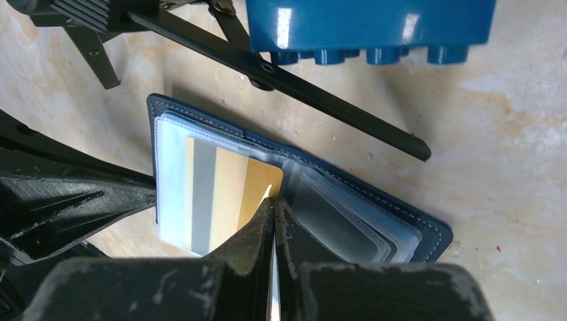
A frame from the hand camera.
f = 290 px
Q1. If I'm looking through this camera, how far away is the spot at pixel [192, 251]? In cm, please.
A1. about 19.2 centimeters

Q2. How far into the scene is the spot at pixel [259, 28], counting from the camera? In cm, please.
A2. about 8.6 centimeters

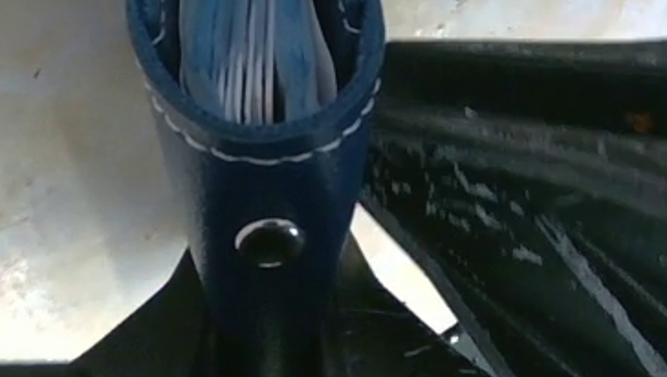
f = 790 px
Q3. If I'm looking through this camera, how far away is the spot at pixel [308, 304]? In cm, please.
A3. about 8.8 centimeters

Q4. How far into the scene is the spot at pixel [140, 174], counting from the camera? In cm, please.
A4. about 15.1 centimeters

